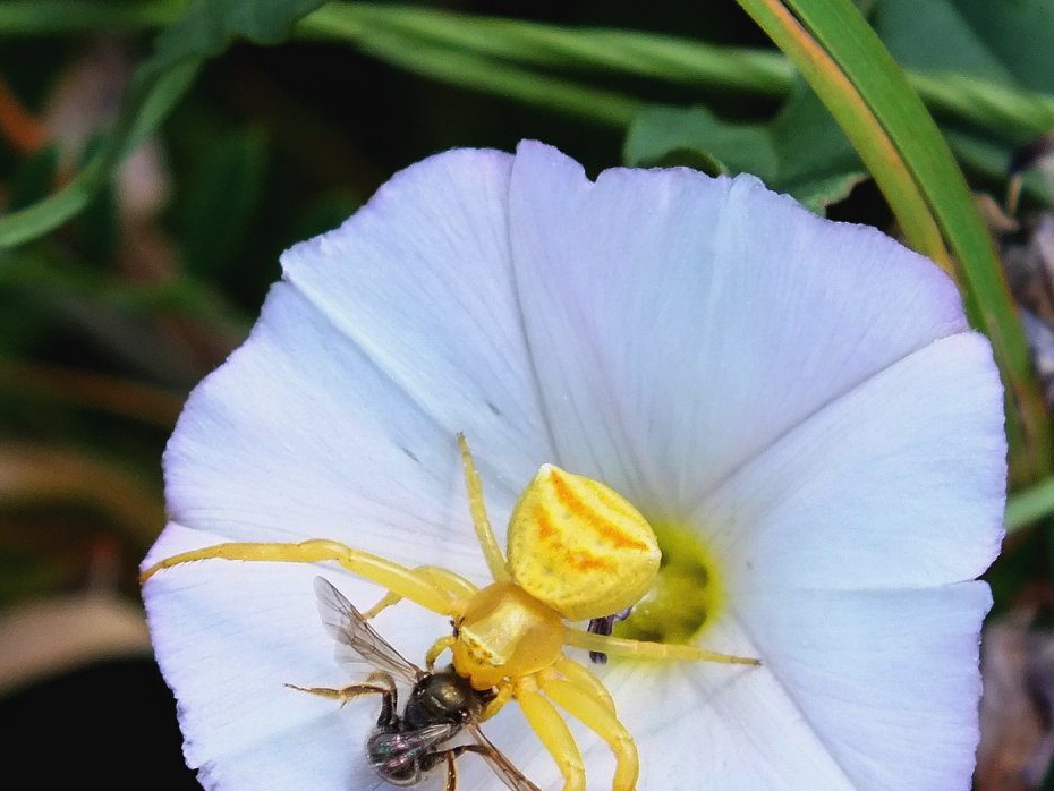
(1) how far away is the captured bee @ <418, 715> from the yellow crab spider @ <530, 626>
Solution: 4 mm
